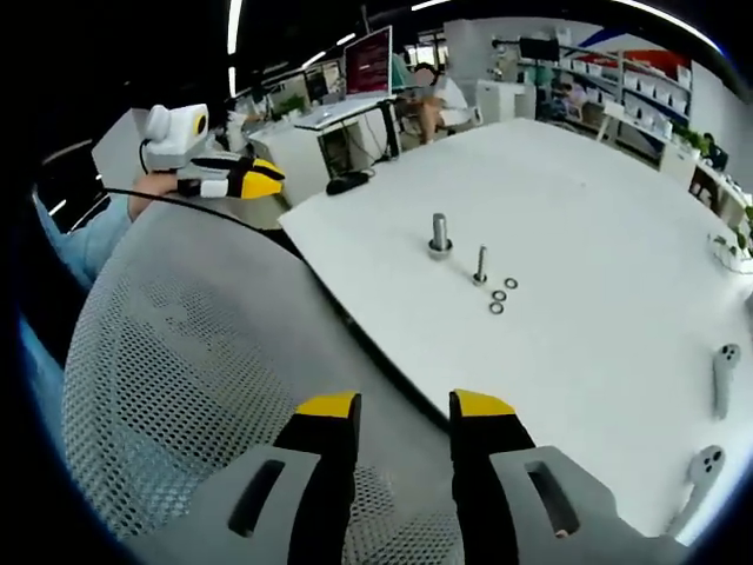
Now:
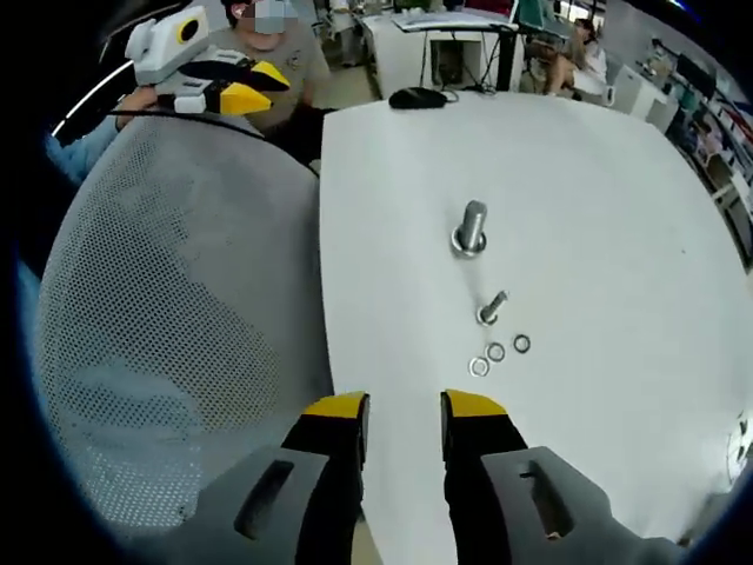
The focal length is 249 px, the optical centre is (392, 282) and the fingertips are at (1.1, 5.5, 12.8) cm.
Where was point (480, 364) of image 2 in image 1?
[495, 306]
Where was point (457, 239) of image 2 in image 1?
[431, 247]
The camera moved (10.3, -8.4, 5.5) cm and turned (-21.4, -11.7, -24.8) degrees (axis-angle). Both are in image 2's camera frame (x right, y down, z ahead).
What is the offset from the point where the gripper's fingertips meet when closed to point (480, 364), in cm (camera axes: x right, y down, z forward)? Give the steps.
Same point in image 1: (495, 306)
Lens distortion: small
With the camera's turn undone = (495, 306) rotated by (21.4, 11.7, 24.8) degrees = (558, 270)
Shift in y = 270 - 364 = -94 px
Pixels from centre = 270 - 282 = -12 px
Depth = (focal length · move down - pixels from centre · move ahead) / shift = (249 · (-8.4) - (-12) · 5.5) / (-94) = (-2091.6 - (-66)) / (-94) = -2025.6 / (-94) = 21.5 cm
Right of the camera ≈ 8.3 cm
Down from the camera ≈ 7.7 cm
From the fingertips = (right, down, depth) - fingertips = (8.3, 7.7, 21.5) - (1.1, 5.5, 12.8) = (7.2, 2.2, 8.7) cm
Between the fingers? no
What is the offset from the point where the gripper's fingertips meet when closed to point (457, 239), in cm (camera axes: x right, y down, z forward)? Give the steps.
Same point in image 1: (431, 247)
Lens distortion: small
With the camera's turn undone = (431, 247) rotated by (21.4, 11.7, 24.8) degrees = (529, 176)
Shift in x = 529 - 457 = 72 px
Pixels from centre = 529 - 392 = 137 px
Depth = (focal length · move right - pixels from centre · move ahead) / shift = (249 · 10.3 - 137 · 5.5) / 72 = (2564.7 - 753.5) / 72 = 1811.2 / 72 = 25.2 cm
Right of the camera ≈ 6.8 cm
Down from the camera ≈ -4.5 cm
From the fingertips = (right, down, depth) - fingertips = (6.8, -4.5, 25.2) - (1.1, 5.5, 12.8) = (5.7, -10.0, 12.4) cm
Between the fingers? no
